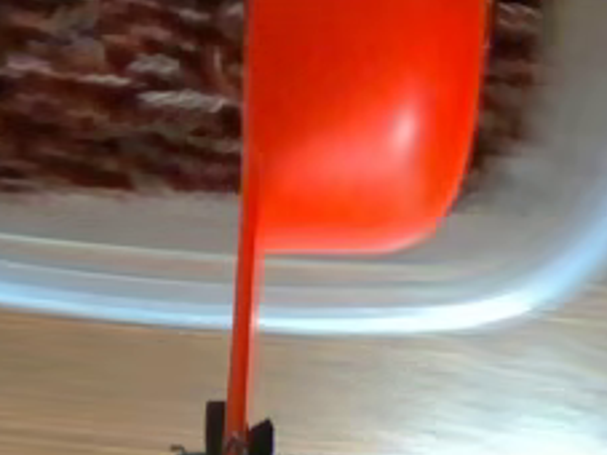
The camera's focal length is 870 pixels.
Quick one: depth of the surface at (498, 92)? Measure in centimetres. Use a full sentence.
Looking through the camera, the surface at (498, 92) is about 21.3 centimetres away.
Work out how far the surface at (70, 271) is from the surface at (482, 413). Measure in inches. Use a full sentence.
Measured point to point, the surface at (70, 271) and the surface at (482, 413) are 4.5 inches apart.
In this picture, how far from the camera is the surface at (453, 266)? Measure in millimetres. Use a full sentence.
The surface at (453, 266) appears at a camera distance of 227 millimetres.
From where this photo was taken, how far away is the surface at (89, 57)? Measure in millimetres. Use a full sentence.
In camera coordinates, the surface at (89, 57) has a depth of 164 millimetres.
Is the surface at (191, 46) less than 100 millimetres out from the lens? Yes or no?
No.
